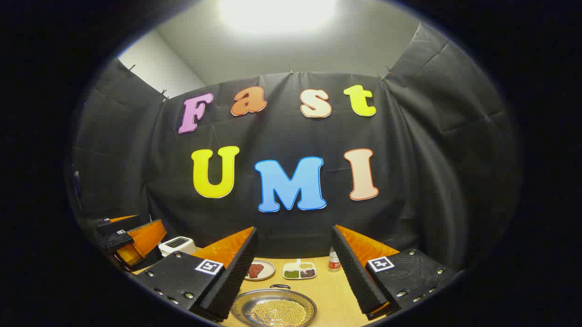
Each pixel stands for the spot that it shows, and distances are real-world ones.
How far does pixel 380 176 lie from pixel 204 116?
1146mm

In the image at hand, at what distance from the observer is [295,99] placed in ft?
2.667

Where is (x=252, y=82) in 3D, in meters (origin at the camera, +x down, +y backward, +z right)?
(-0.642, -0.866, -0.266)

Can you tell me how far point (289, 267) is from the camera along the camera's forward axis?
1.862ft

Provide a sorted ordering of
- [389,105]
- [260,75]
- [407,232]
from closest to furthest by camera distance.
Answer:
[407,232] → [389,105] → [260,75]

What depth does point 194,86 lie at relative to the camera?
70.04 inches

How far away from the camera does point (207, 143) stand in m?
0.785

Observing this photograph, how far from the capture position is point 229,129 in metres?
0.800

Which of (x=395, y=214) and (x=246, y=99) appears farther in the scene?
(x=246, y=99)

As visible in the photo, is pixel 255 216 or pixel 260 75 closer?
pixel 255 216

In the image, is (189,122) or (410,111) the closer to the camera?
(410,111)

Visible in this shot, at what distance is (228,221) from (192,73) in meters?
2.671

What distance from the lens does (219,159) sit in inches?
30.33

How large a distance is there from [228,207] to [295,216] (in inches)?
14.46

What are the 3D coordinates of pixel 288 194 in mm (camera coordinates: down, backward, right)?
(173, -725, -10)

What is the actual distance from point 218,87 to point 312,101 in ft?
2.274

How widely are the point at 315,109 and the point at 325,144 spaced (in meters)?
0.250

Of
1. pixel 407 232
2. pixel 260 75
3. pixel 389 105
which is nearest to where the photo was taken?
pixel 407 232

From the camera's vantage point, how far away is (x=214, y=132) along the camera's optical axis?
802 mm

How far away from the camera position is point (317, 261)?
62.4 cm

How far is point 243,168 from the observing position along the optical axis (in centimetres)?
76.0

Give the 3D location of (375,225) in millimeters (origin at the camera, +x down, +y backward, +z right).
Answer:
(377, -647, 458)

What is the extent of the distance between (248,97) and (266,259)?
1.113 meters
